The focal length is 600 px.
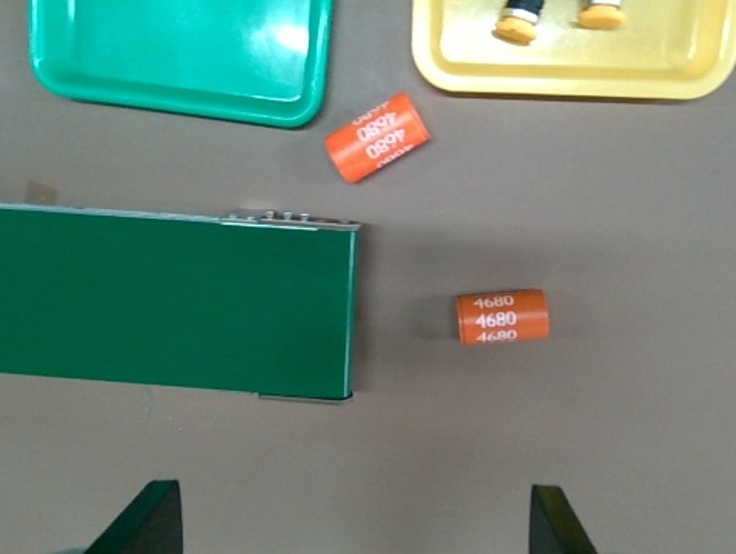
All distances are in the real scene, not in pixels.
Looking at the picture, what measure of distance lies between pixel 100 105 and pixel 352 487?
1.453ft

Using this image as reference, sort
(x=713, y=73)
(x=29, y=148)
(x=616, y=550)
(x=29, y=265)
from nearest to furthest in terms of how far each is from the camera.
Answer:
1. (x=713, y=73)
2. (x=29, y=265)
3. (x=29, y=148)
4. (x=616, y=550)

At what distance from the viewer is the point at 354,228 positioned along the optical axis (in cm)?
49.2

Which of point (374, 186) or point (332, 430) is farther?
point (332, 430)

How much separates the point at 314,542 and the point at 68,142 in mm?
471

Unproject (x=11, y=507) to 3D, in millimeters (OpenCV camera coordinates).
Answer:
(-389, 251, 664)

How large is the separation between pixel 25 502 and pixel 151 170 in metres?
0.399

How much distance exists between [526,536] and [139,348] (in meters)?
0.433

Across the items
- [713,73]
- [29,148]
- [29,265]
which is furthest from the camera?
[29,148]

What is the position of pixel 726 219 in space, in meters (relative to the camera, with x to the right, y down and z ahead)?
(0.326, -0.053, 0.522)

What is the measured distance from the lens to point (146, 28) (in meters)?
0.530

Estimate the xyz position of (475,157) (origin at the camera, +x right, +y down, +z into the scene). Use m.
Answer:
(0.097, -0.107, 0.532)

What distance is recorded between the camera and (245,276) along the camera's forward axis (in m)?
0.504

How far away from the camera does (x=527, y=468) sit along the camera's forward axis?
59.9cm

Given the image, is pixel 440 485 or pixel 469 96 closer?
pixel 469 96

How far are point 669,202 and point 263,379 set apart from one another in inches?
15.58

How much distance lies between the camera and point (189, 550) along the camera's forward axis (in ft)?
2.158

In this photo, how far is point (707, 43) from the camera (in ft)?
1.574

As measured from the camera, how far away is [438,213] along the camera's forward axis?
546mm

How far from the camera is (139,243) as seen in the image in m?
0.503

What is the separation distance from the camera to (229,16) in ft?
1.710

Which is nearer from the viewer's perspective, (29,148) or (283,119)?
(283,119)

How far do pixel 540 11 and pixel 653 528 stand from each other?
0.521m
